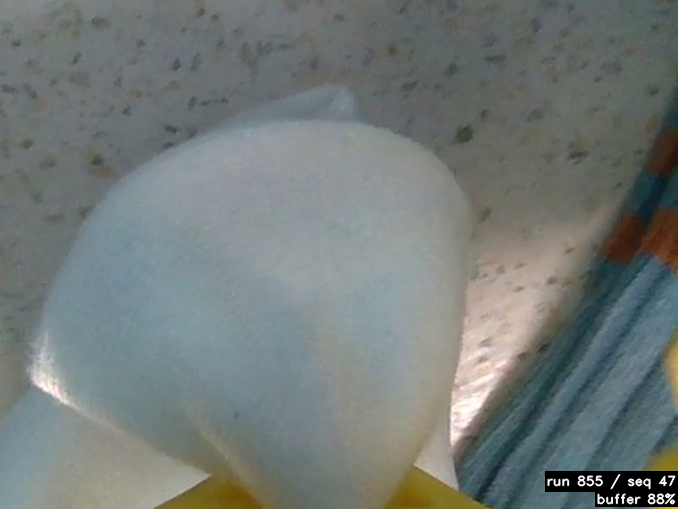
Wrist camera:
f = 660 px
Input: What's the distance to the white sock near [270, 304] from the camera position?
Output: 6.5cm
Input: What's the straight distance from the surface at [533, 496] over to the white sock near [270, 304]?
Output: 8.7cm
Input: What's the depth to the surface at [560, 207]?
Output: 13.5cm
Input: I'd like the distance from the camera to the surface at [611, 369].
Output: 12.7cm
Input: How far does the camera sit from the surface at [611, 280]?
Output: 13.0cm
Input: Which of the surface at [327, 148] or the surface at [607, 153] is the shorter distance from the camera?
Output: the surface at [327, 148]
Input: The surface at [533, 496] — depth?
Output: 12.8cm
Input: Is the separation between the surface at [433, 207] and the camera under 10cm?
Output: yes
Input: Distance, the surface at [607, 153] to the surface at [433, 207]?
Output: 7.4cm
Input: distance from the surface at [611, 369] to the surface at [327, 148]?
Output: 8.4cm
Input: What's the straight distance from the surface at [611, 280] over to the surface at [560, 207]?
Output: 1.7cm
